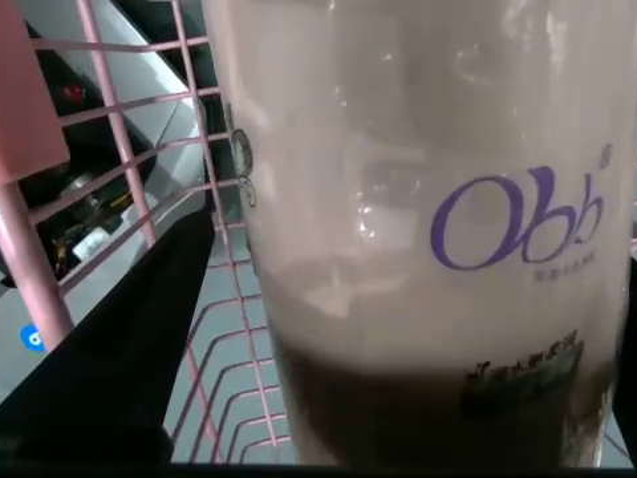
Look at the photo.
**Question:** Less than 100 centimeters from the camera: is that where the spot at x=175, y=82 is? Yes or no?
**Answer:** yes

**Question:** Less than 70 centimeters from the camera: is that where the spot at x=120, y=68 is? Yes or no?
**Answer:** yes

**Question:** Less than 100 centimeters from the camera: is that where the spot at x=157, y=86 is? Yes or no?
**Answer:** yes

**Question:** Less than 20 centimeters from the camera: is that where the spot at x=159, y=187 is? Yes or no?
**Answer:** no

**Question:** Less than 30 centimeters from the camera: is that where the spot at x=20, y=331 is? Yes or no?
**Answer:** no

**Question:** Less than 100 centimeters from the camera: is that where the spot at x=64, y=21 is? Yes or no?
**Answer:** yes

